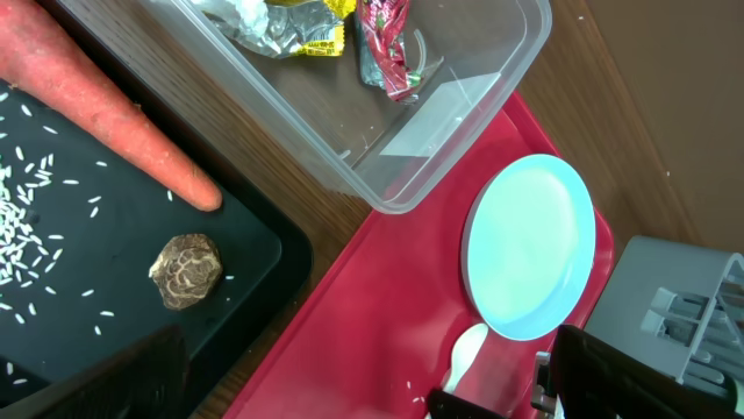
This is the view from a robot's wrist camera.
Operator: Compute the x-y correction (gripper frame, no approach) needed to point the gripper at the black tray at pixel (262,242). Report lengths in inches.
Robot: The in-plane displacement from the gripper axis to the black tray at pixel (262,242) amounts to 3.1 inches left and 2.6 inches down.
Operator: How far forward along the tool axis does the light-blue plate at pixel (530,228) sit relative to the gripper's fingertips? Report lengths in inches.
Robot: 10.8 inches more.
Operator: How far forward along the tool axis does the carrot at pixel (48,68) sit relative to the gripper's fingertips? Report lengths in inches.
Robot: 4.7 inches more.
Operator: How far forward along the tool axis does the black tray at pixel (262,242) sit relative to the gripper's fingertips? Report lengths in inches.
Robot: 6.2 inches more.
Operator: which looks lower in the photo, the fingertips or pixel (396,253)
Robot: In the photo, the fingertips appear lower than pixel (396,253).
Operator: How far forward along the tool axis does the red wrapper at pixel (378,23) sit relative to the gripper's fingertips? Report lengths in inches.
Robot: 9.5 inches more.
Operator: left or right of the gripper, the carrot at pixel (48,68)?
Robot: Hmm, left.
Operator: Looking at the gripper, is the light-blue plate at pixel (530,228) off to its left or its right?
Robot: Easy: right.
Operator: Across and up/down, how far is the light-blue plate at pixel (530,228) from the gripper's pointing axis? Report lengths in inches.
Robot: The gripper should go 6.5 inches right and 4.6 inches down.
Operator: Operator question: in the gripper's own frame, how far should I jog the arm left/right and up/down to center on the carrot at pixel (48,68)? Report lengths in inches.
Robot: The in-plane displacement from the gripper axis to the carrot at pixel (48,68) amounts to 6.1 inches left and 2.2 inches up.
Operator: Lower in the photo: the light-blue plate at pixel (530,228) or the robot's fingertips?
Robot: The robot's fingertips are lower in the photo.
